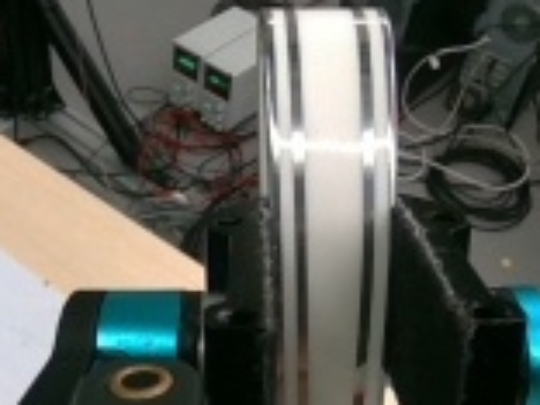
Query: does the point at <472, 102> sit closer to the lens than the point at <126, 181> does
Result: no
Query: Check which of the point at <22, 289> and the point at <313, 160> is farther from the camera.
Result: the point at <22, 289>
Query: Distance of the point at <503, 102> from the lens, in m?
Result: around 1.63 m
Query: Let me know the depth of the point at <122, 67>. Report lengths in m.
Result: around 1.69 m
